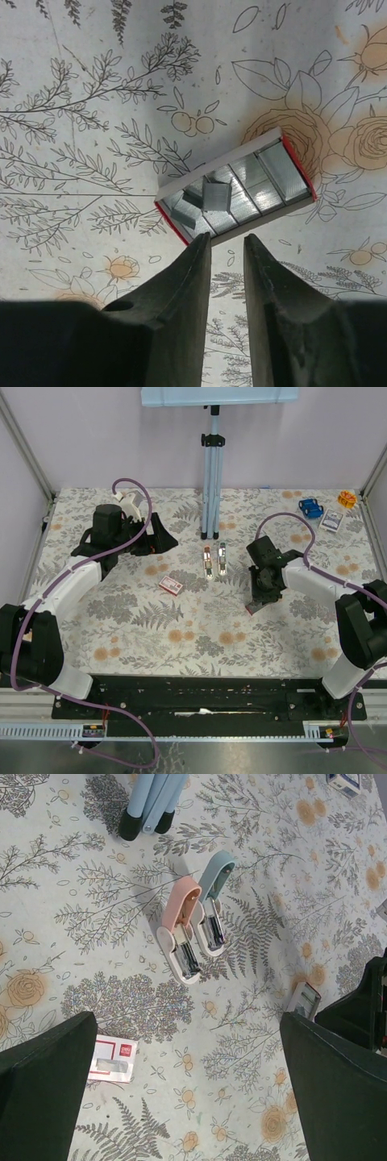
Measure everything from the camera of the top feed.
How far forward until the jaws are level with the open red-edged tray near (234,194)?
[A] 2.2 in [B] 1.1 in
B
